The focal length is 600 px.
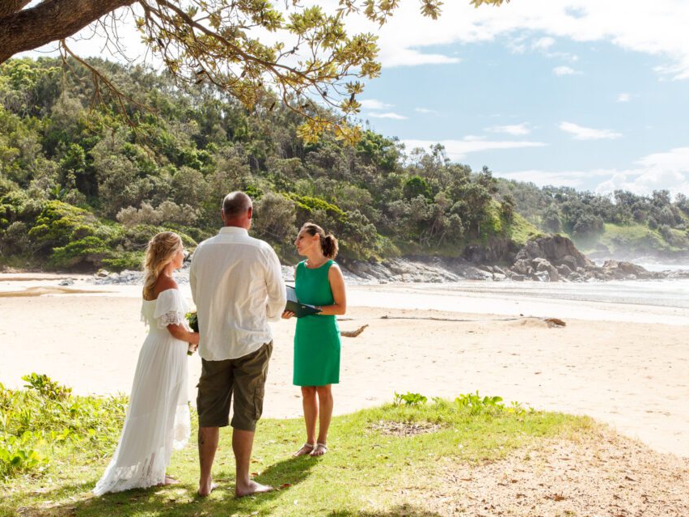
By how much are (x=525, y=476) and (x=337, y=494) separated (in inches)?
46.6

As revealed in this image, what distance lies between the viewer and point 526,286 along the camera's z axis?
47460mm

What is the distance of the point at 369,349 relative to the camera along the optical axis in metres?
11.6

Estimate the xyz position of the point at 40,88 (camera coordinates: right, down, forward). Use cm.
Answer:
(-3249, -1819, 6553)

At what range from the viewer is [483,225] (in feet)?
232

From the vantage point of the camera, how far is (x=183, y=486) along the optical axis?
3.73 metres

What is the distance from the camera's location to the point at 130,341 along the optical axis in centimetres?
1219

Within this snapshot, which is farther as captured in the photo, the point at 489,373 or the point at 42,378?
the point at 489,373

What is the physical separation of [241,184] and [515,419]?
53.7 metres

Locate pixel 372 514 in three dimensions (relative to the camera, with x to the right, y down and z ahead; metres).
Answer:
(0.15, 1.33, 3.13)

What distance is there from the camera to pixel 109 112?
5.90 metres

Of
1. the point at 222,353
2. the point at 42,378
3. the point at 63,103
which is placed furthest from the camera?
the point at 63,103

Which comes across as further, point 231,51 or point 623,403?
point 623,403

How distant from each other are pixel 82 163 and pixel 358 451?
5563 centimetres

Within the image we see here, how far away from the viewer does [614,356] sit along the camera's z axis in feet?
35.8

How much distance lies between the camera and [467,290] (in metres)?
38.3

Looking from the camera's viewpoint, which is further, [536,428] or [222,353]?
[536,428]

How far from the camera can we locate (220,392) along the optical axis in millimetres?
3494

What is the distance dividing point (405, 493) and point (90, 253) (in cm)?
4188

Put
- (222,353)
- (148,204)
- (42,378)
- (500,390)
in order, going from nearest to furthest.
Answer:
1. (222,353)
2. (42,378)
3. (500,390)
4. (148,204)

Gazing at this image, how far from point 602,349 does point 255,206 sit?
4045 cm

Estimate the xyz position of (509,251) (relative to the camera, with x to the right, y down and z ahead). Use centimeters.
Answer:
(1919, -85, 6954)

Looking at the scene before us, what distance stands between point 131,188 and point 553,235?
44693 mm
